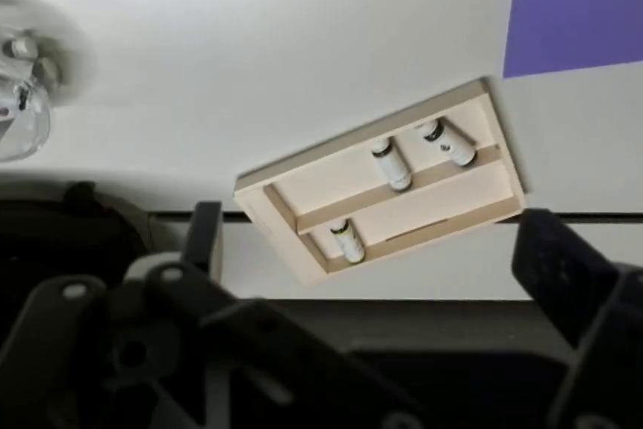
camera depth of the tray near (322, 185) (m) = 0.63
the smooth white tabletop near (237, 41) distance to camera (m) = 0.52
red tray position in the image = not in frame
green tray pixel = not in the image
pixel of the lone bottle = (348, 241)
